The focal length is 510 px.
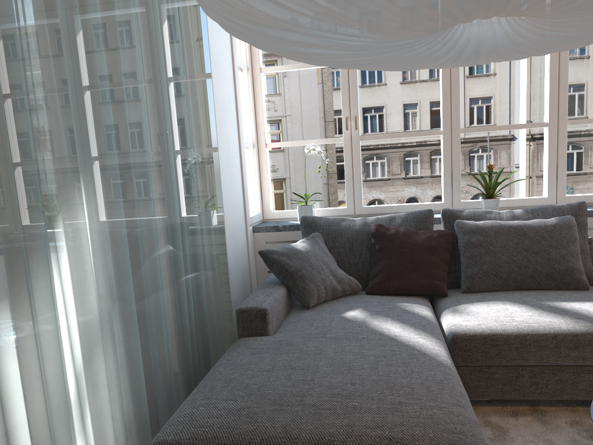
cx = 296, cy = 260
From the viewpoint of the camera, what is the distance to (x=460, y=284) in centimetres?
298

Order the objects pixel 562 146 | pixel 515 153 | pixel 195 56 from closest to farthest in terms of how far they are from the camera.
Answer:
1. pixel 195 56
2. pixel 562 146
3. pixel 515 153

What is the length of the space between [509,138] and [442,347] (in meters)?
55.4

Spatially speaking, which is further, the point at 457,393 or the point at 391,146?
the point at 391,146

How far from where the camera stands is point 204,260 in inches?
102

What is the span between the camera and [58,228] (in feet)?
4.68

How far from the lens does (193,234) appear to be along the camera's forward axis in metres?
2.44

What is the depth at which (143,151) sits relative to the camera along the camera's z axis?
196cm

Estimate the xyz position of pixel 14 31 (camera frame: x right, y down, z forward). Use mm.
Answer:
(-705, -572, 1278)

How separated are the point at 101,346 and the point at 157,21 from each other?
1.36 m

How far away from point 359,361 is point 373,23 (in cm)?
120

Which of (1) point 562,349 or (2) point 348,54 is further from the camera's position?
(1) point 562,349

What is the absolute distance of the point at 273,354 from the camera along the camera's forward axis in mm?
2054

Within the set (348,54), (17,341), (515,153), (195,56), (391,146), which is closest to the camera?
(17,341)

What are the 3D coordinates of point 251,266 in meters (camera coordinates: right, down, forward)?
(-0.30, 0.04, 3.43)

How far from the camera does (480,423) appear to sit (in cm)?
225

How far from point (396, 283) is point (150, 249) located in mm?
1434

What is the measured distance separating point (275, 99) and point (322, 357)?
61434mm

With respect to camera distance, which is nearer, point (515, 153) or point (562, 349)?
point (562, 349)

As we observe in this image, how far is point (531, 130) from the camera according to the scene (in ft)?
159

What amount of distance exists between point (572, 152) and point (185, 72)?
52206mm

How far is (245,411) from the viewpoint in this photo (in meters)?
1.58

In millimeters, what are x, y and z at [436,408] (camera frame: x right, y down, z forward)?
(420, 439, 1530)
